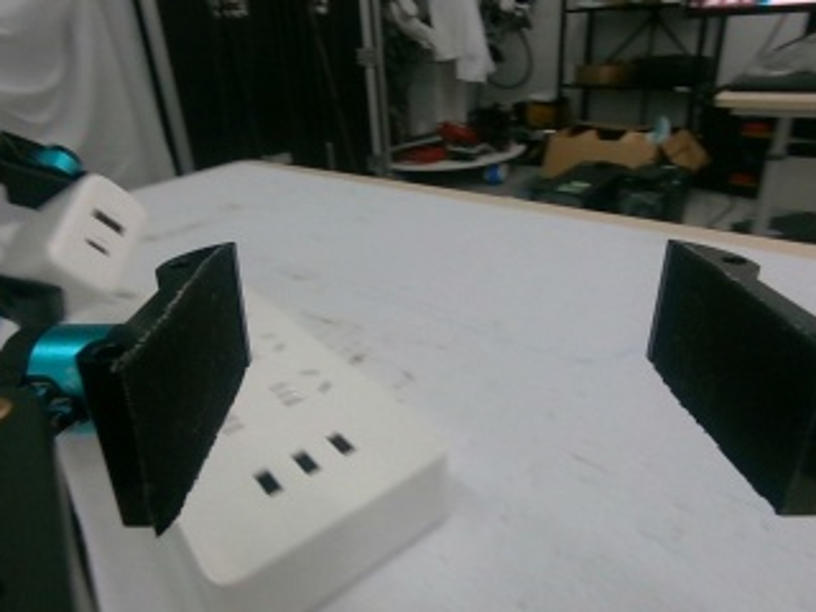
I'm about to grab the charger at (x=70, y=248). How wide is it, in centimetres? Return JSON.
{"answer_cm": 4.1}

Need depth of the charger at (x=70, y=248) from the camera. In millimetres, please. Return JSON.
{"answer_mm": 194}

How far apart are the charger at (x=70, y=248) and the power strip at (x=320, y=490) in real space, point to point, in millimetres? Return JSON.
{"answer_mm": 121}

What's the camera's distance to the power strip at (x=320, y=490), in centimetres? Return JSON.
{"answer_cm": 17.6}

